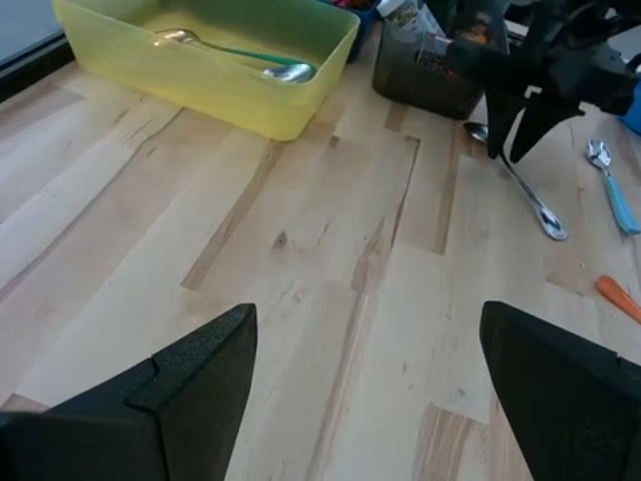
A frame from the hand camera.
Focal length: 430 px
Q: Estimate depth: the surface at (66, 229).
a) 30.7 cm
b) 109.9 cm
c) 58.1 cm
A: a
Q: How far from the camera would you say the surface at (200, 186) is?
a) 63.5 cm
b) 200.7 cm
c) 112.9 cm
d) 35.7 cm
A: d
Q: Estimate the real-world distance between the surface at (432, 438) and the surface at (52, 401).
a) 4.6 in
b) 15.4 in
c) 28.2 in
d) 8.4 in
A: d
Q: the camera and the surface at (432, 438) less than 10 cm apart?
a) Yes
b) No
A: b
